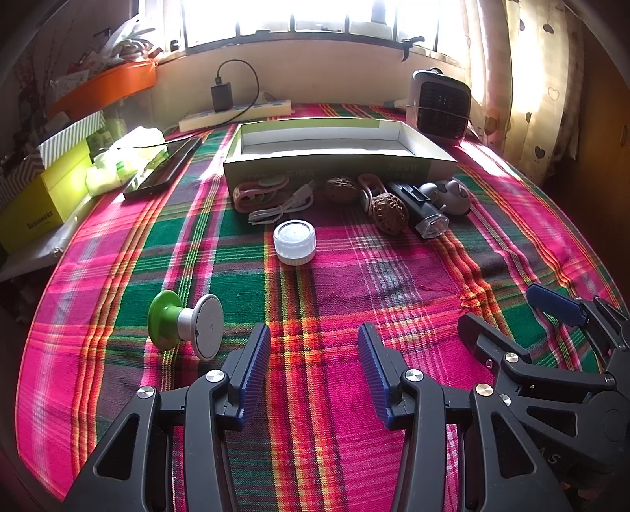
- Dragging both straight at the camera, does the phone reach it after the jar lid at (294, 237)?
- yes
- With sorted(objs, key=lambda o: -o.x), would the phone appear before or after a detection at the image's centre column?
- after
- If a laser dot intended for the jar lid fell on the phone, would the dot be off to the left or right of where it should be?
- left
